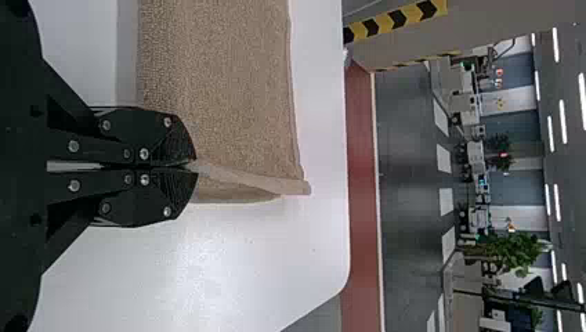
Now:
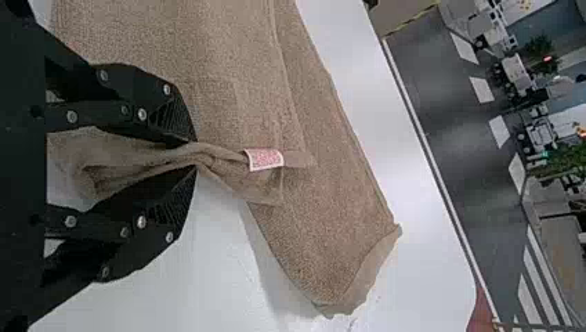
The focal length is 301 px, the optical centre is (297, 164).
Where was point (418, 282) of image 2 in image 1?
[276, 229]
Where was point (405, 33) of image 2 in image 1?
[395, 82]
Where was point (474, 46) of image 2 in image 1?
[450, 120]
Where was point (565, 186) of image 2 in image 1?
[484, 271]
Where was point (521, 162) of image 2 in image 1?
[455, 236]
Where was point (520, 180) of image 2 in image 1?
[448, 251]
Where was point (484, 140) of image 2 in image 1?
[430, 205]
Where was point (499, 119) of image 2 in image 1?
[449, 192]
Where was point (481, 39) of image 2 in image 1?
[457, 116]
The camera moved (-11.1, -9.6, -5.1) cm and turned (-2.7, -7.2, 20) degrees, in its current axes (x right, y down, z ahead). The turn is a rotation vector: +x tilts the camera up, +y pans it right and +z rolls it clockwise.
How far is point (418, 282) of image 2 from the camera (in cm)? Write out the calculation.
Match in image 1: (276, 229)
Lens distortion: small
Without the rotation = (276, 229) rotated by (2.7, 7.2, -20) degrees = (334, 211)
Parallax in x = 334 - 418 = -84 px
Pixels from centre = 334 - 297 = 37 px
Depth = (focal length · move right - pixels from centre · move ahead) / parallax = (301 · (-11.1) - 37 · (-5.1)) / (-84) = (-3341.1 - (-188.7)) / (-84) = -3152.4 / (-84) = 37.5 cm
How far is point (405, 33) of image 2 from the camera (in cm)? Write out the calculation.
Match in image 1: (395, 82)
Lens distortion: small
Without the rotation = (395, 82) rotated by (2.7, 7.2, -20) degrees = (401, 25)
Parallax in y = 25 - 33 = -8 px, too small to triangulate
Depth ≈ 369.7 cm
